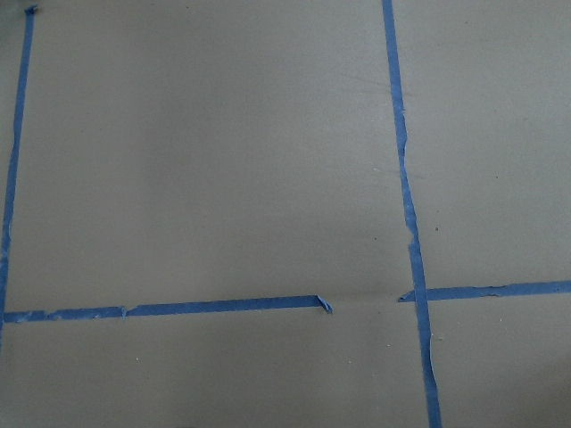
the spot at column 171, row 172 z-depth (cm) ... 41.1
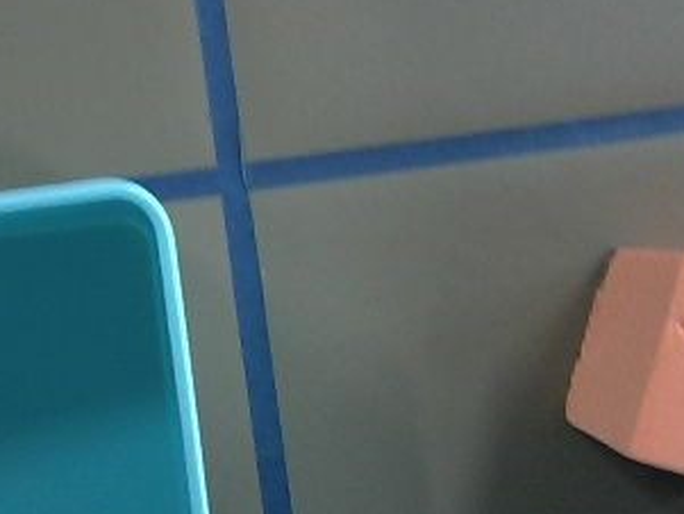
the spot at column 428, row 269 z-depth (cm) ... 37.1
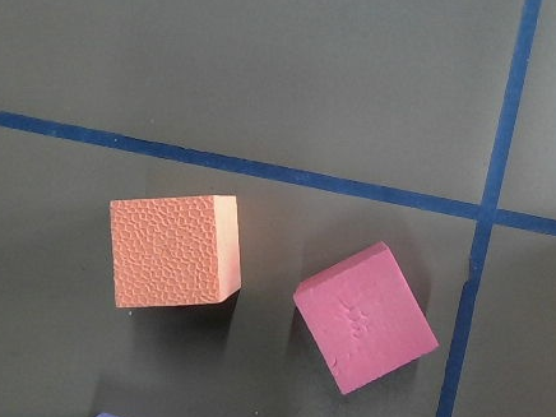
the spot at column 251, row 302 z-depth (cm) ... 38.8
